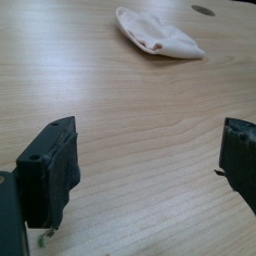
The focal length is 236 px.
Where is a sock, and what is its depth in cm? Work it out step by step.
Location: (159, 32)
Edge pixels: (115, 15), (194, 58)
Size in pixels = √((194 − 115)² + (58 − 15)²) = 90 px
True size ≈ 10.5 cm
Depth = focal length × true size ÷ size in pixels = 236 × 10.5 ÷ 90 = 27.5 cm
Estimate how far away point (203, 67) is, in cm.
27.1
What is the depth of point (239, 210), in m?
0.142
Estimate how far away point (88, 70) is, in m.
0.212
